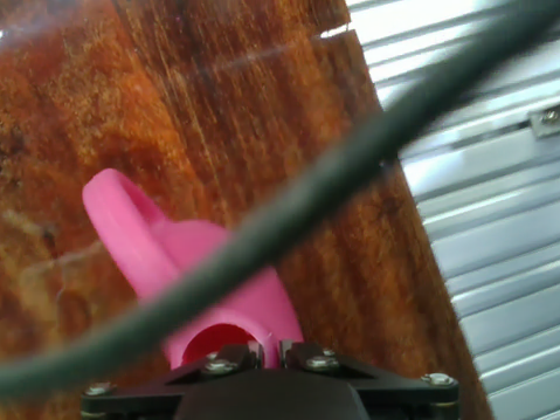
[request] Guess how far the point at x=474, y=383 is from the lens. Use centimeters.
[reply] Depth: 51.4cm.
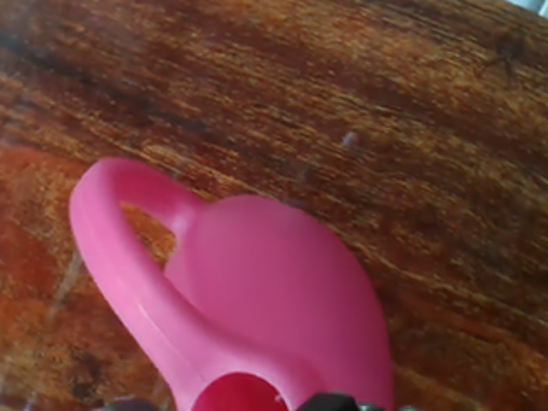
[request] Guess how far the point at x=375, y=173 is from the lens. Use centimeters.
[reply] Depth: 51.4cm.
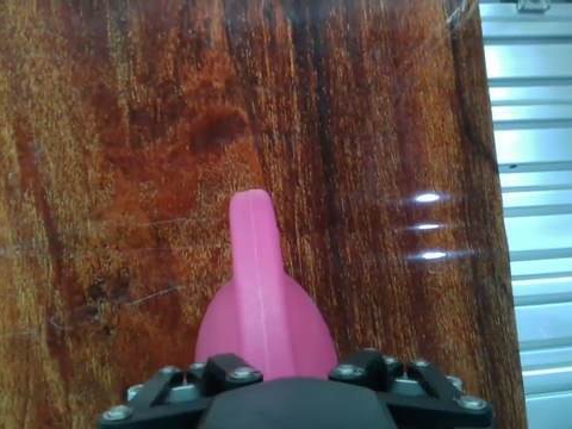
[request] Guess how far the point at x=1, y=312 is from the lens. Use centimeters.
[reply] Depth: 43.7cm.
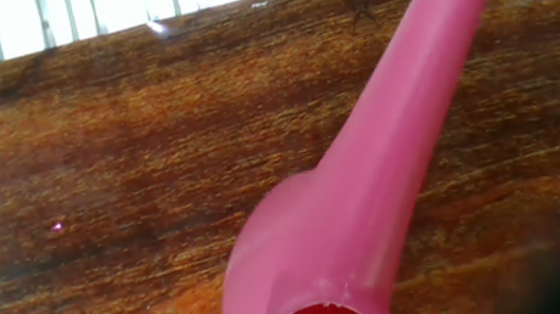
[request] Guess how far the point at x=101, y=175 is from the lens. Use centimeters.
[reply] Depth: 49.0cm.
